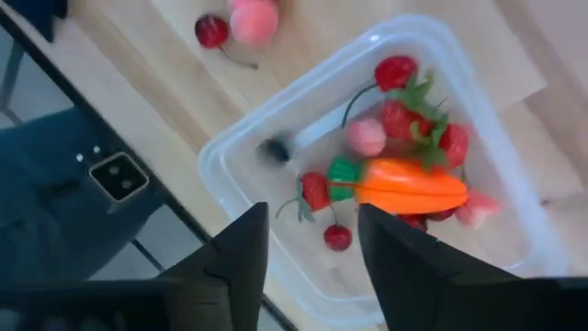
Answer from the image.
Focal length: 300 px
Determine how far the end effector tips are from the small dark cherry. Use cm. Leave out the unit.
15.7
